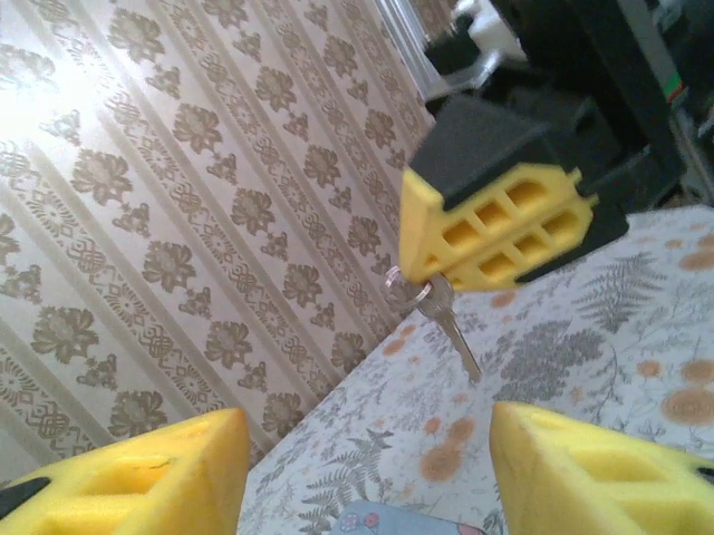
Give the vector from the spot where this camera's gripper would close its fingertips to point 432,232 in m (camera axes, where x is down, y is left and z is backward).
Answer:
(-0.046, -0.021, -0.044)

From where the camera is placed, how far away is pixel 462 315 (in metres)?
0.66

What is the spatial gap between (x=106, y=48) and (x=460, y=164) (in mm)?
605

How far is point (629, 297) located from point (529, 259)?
1.413 ft

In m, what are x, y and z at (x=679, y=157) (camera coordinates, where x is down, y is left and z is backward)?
(-0.031, -0.089, -0.120)

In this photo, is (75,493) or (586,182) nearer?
(75,493)

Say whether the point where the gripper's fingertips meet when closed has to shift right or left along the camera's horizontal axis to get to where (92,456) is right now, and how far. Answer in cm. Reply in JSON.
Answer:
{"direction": "left", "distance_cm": 4.6}

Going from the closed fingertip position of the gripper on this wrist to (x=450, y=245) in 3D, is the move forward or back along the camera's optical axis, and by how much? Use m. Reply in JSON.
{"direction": "forward", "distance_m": 0.048}

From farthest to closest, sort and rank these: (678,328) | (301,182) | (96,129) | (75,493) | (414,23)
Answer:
(414,23) > (301,182) > (96,129) > (678,328) > (75,493)

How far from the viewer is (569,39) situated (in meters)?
0.11

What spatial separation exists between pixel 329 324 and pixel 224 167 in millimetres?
288

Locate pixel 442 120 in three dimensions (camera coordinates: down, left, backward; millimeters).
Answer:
(-53, -29, -155)

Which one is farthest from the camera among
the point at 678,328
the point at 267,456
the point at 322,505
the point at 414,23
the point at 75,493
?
the point at 414,23

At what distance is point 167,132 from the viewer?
58.6 centimetres

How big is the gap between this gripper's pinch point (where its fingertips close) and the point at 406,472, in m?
0.40

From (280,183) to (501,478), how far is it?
24.68 inches

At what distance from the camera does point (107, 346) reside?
0.54m

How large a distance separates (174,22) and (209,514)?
689 mm

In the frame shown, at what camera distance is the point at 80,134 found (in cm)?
53.2

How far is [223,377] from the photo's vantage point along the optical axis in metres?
0.61

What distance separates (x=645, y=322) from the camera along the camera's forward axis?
1.465 feet

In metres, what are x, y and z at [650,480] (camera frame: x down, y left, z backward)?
(0.031, -0.042, -0.062)

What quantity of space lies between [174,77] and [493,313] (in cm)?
55.3

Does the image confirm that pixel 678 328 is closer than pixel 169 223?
Yes

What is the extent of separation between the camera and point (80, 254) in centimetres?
52.6

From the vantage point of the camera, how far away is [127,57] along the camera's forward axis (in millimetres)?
563
